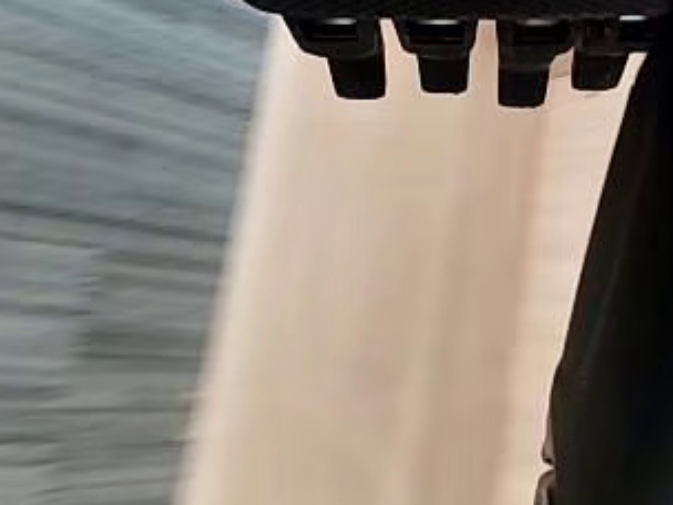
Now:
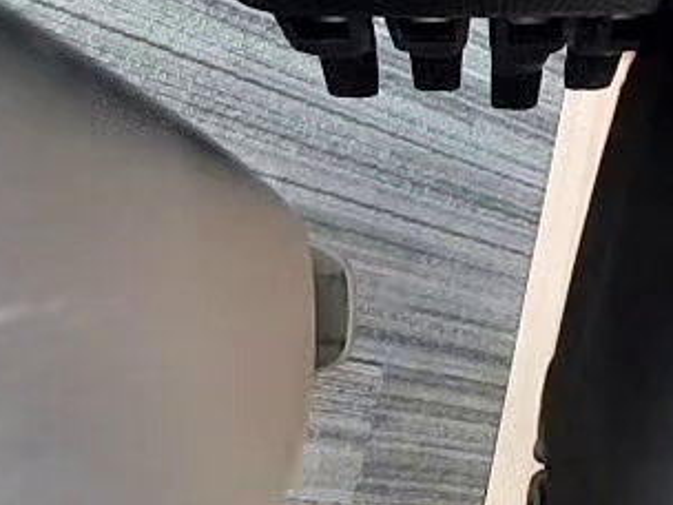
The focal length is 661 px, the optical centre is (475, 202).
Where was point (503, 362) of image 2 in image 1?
[220, 242]
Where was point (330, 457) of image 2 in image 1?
[44, 329]
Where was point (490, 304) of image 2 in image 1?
[204, 192]
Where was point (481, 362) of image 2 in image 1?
[198, 243]
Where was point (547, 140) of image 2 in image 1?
[261, 45]
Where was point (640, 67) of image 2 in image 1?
on the gripper
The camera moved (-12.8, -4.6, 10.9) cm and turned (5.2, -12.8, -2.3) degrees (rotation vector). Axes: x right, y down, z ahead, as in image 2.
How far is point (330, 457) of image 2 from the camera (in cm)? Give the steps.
Same point in image 1: (44, 329)
Lens distortion: small
Without the rotation = (44, 329) rotated by (-5.2, 12.8, 2.3) degrees = (219, 362)
Parallax in x = 219 - 330 = -111 px
Pixels from centre = 219 - 475 = -256 px
Depth = (focal length * move right - pixels from centre * move ahead) / parallax = (661 * (-12.8) - (-256) * 10.9) / (-111) = (-8460.8 - (-2790.4)) / (-111) = -5670.4 / (-111) = 51.1 cm
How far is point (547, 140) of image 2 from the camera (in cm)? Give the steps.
Same point in image 1: (261, 45)
Lens distortion: small
Without the rotation = (261, 45) rotated by (-5.2, 12.8, 2.3) degrees = (423, 108)
Parallax in x = 423 - 547 = -124 px
Pixels from centre = 423 - 475 = -52 px
Depth = (focal length * move right - pixels from centre * move ahead) / parallax = (661 * (-12.8) - (-52) * 10.9) / (-124) = (-8460.8 - (-566.8)) / (-124) = -7894 / (-124) = 63.7 cm
